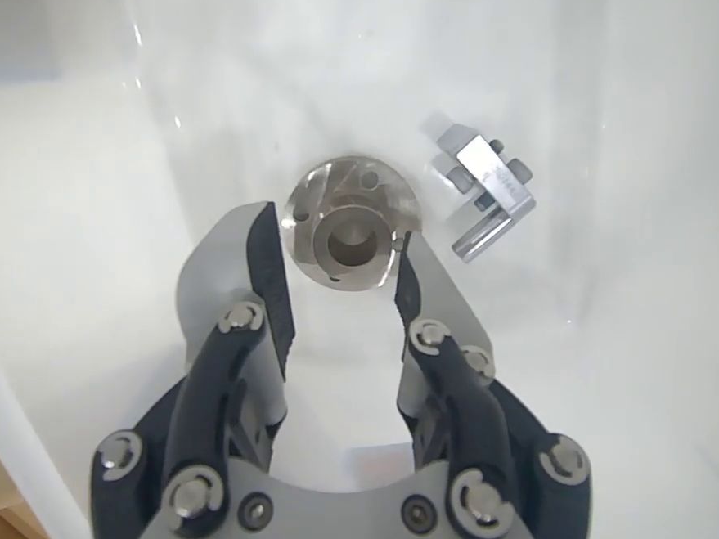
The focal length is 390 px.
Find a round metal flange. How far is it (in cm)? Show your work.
Position in the image: (348, 216)
Opposite edges: (311, 277), (386, 164)
Apparent span = √((386 - 311)² + (277 - 164)²) = 136 px
True span ≈ 5.1 cm
Distance from the camera = focal length · true span / apparent span = 390 · 5.1 / 136 = 14.6 cm
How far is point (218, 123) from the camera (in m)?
0.152
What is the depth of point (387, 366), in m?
0.189
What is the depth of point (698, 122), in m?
0.145
